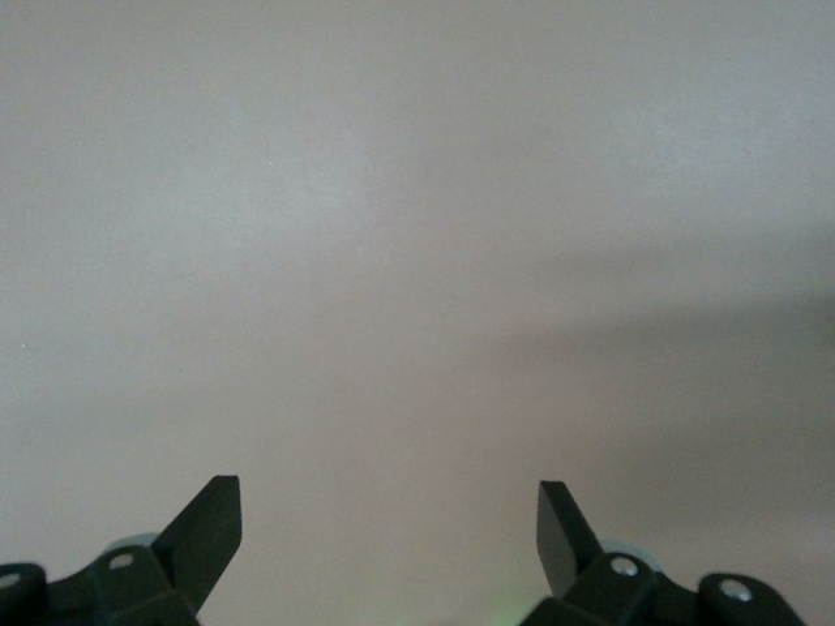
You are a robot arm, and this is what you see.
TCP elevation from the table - 42 centimeters.
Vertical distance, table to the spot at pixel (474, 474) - 0 centimeters.
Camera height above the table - 58 centimeters.
